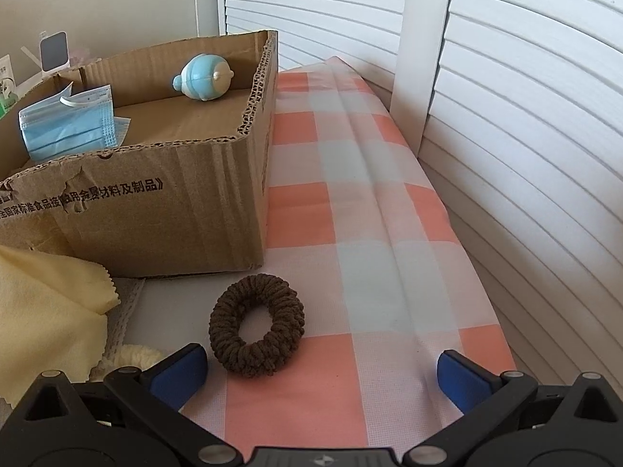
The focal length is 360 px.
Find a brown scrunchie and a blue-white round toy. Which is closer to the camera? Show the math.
Brown scrunchie: pixel (264, 356), depth ~ 14.0 cm
Blue-white round toy: pixel (206, 77), depth ~ 27.3 cm
Compare the depths: 14.0 < 27.3
Closer to the camera: brown scrunchie
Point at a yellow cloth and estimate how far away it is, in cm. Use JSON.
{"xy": [43, 306], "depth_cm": 11.7}
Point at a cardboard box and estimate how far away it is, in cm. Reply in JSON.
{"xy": [177, 200], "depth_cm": 13.7}
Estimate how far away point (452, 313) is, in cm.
16.6
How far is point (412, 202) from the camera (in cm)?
22.3
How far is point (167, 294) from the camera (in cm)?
17.1
